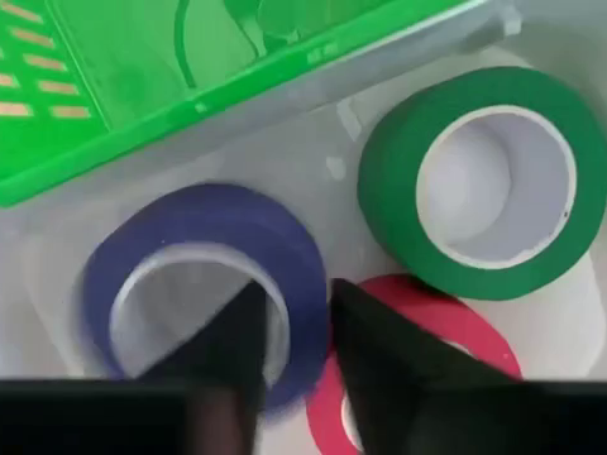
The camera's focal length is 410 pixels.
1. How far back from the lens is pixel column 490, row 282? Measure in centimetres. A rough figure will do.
It's 12 cm away.
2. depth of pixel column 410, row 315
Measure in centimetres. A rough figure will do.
12 cm from the camera.
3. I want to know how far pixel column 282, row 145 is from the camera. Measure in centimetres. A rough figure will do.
Looks like 13 cm.
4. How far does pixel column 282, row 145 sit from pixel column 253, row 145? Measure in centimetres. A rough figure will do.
Somewhere around 1 cm.
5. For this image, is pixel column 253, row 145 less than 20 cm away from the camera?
Yes.
